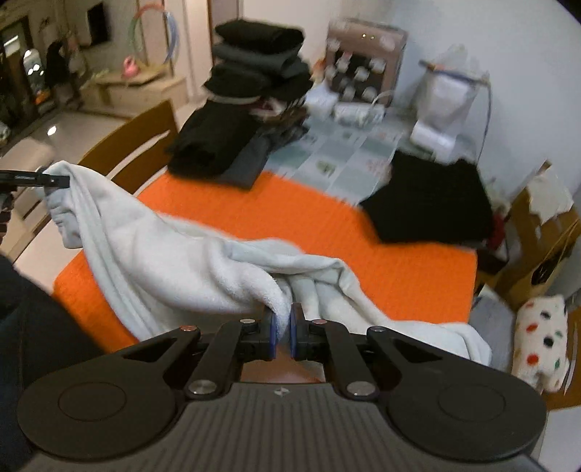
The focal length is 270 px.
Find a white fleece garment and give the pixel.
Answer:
[153, 254]

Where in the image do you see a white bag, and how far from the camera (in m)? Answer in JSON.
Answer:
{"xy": [447, 94], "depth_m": 0.603}

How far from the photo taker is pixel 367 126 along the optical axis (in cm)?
87.0

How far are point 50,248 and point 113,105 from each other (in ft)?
7.959

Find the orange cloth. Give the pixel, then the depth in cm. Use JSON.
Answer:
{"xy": [327, 222], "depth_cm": 58.8}

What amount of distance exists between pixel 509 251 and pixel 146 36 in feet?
12.495

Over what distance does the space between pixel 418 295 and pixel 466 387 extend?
19.18 inches

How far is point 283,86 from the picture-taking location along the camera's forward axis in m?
0.599

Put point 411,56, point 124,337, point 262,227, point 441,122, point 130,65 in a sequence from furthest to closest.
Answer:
point 130,65 → point 411,56 → point 441,122 → point 262,227 → point 124,337

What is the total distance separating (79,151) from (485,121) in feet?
11.398

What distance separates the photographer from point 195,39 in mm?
2135

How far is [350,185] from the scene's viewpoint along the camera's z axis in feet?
2.193

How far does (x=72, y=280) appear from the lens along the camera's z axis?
0.464 meters

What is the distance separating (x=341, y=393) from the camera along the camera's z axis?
5.8cm

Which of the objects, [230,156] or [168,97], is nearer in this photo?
[230,156]

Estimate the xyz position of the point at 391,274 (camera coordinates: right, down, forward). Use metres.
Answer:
(0.214, 0.056, 0.512)

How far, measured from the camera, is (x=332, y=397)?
5.6cm

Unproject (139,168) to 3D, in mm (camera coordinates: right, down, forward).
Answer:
(-462, -247, 753)

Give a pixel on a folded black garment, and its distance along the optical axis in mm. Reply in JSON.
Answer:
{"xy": [432, 203], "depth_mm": 508}

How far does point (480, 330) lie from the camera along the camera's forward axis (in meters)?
0.693

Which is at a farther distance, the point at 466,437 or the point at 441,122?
the point at 441,122
